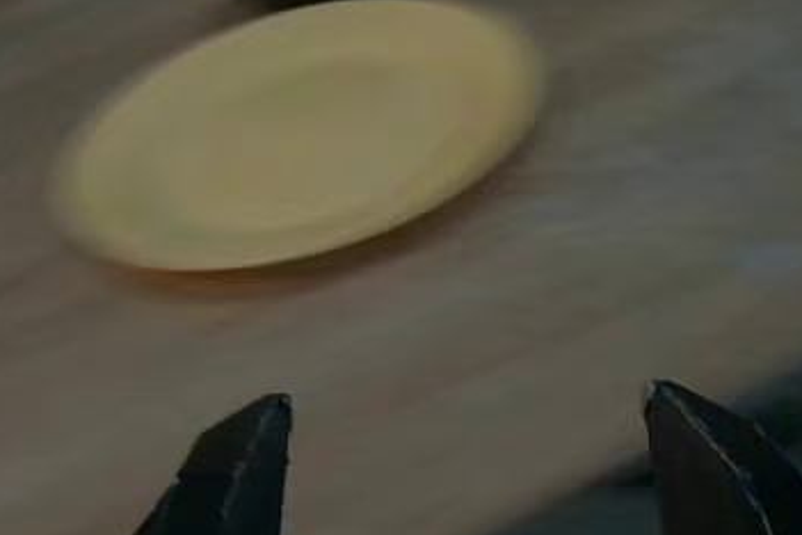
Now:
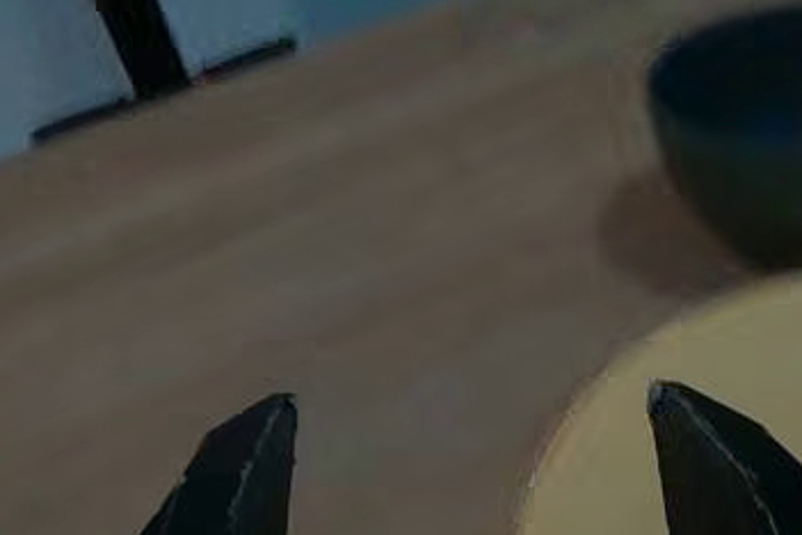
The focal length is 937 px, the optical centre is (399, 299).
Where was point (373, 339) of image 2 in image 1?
[71, 79]
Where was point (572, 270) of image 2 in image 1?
[197, 33]
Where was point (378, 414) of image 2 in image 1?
[64, 110]
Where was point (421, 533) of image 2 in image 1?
[70, 146]
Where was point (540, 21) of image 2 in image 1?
out of view
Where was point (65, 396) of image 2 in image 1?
out of view
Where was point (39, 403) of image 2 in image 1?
out of view
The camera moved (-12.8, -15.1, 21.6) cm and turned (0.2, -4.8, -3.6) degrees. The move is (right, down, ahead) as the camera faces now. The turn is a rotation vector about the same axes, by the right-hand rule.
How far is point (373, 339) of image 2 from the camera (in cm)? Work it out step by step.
In image 1: (71, 79)
Lens distortion: small
With the camera's turn undone = (71, 79) rotated by (-0.2, 4.8, 3.6) degrees = (171, 71)
Disparity in y = 71 - 339 = -268 px
Pixels from centre = 71 - 299 = -228 px
Depth = (focal length * move down - pixels from centre * move ahead) / disparity = (937 * (-15.1) - (-228) * 21.6) / (-268) = (-14148.7 - (-4924.8)) / (-268) = -9223.9 / (-268) = 34.4 cm
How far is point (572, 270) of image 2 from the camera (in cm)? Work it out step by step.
In image 1: (197, 33)
Lens distortion: small
With the camera's turn undone = (197, 33) rotated by (-0.2, 4.8, 3.6) degrees = (295, 31)
Disparity in x = 295 - 572 = -277 px
Pixels from centre = 295 - 399 = -104 px
Depth = (focal length * move right - pixels from centre * move ahead) / disparity = (937 * (-12.8) - (-104) * 21.6) / (-277) = (-11993.6 - (-2246.4)) / (-277) = -9747.2 / (-277) = 35.2 cm
